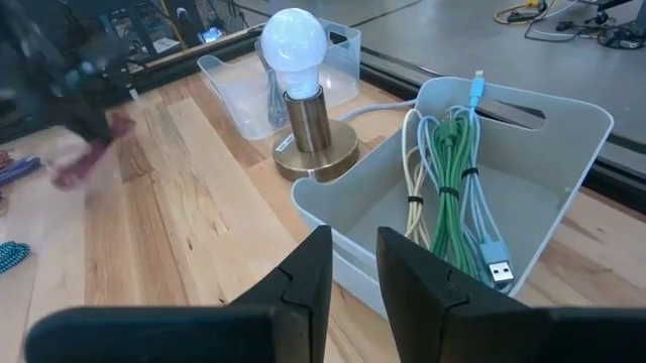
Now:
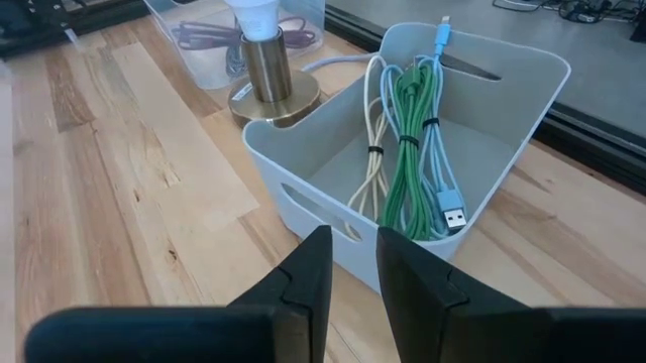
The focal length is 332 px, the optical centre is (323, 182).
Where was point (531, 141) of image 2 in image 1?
[581, 190]
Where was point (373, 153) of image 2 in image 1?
[413, 203]
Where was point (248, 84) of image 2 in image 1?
[290, 135]
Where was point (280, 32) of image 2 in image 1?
[320, 90]
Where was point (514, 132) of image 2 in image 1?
[560, 179]
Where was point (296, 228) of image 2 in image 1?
[339, 279]
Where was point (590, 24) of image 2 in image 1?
[634, 50]
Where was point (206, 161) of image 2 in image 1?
[252, 210]
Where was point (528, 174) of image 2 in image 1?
[578, 224]
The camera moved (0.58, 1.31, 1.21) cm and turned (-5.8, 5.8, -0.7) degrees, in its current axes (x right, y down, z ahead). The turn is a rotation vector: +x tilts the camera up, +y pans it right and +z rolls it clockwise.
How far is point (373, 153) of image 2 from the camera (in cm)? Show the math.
In image 1: (413, 203)
Lens distortion: small
Without the rotation = (413, 203) rotated by (5.8, -5.8, 0.7) degrees = (378, 170)
Shift in y = 170 - 153 = 17 px
Pixels from centre = 170 - 182 = -12 px
Depth = (focal length * move down - pixels from centre * move ahead) / shift = (332 * 1.31 - (-12) * 1.21) / 17 = (434.92 - (-14.52)) / 17 = 449.44 / 17 = 26.4 cm
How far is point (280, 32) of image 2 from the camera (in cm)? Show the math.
In image 1: (320, 90)
Lens distortion: small
Without the rotation = (320, 90) rotated by (5.8, -5.8, 0.7) degrees = (287, 52)
Shift in y = 52 - 32 = 20 px
Pixels from centre = 52 - 182 = -130 px
Depth = (focal length * move down - pixels from centre * move ahead) / shift = (332 * 1.31 - (-130) * 1.21) / 20 = (434.92 - (-157.3)) / 20 = 592.22 / 20 = 29.6 cm
